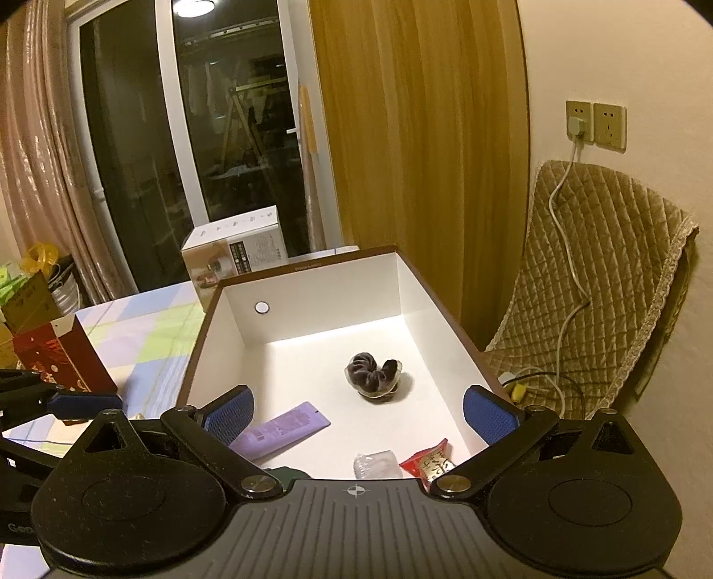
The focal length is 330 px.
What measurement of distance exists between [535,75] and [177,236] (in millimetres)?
1920

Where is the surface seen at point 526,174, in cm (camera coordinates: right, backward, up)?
(44.7, -74.0, 35.0)

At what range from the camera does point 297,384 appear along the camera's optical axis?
0.413m

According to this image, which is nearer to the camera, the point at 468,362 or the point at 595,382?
the point at 468,362

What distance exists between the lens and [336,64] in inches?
21.51

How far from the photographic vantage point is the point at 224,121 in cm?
150.5

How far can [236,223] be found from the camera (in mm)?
590

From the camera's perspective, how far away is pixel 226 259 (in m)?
0.554

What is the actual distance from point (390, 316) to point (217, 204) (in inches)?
61.93

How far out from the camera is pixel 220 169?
1.633 m

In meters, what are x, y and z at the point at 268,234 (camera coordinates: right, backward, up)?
(-0.148, -0.552, 0.128)

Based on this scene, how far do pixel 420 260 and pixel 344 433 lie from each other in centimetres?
56.6

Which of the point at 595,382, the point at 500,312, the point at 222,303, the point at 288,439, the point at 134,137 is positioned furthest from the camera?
the point at 134,137

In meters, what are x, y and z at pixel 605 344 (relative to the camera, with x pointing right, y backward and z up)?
(0.470, -0.495, -0.069)

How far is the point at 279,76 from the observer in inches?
56.07

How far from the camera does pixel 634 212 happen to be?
398 millimetres

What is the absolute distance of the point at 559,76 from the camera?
1.651 ft

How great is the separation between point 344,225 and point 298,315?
335 millimetres

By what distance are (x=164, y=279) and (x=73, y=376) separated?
5.809ft

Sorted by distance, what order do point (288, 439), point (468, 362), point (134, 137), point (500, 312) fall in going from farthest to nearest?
point (134, 137), point (500, 312), point (288, 439), point (468, 362)

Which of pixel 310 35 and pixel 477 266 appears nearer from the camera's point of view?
pixel 310 35

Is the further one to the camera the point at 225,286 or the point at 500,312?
the point at 500,312

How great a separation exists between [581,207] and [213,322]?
2.217ft
